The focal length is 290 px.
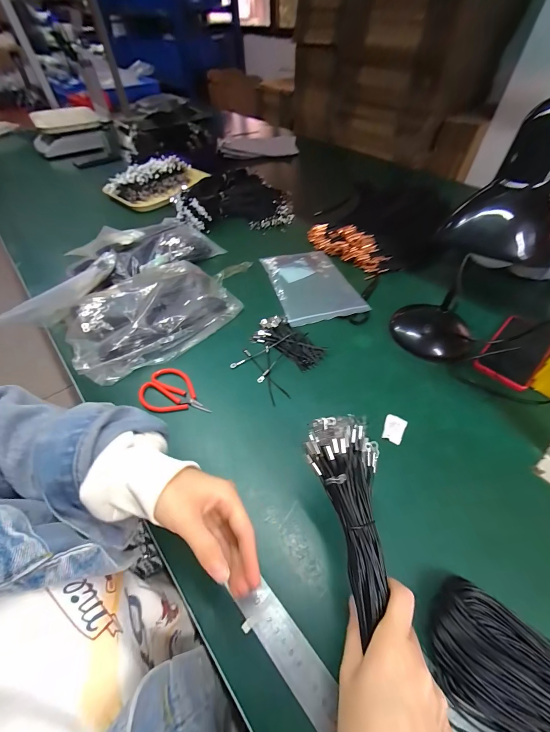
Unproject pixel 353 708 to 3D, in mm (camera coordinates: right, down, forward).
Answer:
(50, 218, 183)

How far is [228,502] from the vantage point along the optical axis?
243mm

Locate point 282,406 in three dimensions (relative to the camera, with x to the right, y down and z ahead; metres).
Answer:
(0.011, 0.060, 0.431)

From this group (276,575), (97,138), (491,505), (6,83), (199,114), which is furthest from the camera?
(6,83)

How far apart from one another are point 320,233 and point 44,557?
717mm

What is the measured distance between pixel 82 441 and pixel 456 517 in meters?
0.426

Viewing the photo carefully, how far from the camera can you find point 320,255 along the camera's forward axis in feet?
2.191

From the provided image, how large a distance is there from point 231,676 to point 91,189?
4.704ft

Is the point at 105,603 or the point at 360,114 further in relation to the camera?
the point at 360,114

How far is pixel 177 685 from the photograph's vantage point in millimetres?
224

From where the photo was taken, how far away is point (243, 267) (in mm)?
629

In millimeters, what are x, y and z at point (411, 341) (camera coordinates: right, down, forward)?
(243, -43, 514)

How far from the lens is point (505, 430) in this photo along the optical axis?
394mm

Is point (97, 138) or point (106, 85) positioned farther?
point (106, 85)

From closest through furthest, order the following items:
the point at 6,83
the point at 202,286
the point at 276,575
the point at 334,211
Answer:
the point at 276,575 → the point at 202,286 → the point at 334,211 → the point at 6,83

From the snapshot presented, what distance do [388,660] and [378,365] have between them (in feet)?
1.168

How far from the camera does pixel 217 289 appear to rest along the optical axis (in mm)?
536

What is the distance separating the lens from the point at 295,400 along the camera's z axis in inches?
17.10

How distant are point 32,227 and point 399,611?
175.6cm

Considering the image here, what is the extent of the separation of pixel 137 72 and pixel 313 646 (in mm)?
2614

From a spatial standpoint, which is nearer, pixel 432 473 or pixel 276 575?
pixel 276 575

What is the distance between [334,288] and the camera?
58.8cm

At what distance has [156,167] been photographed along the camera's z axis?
905 mm
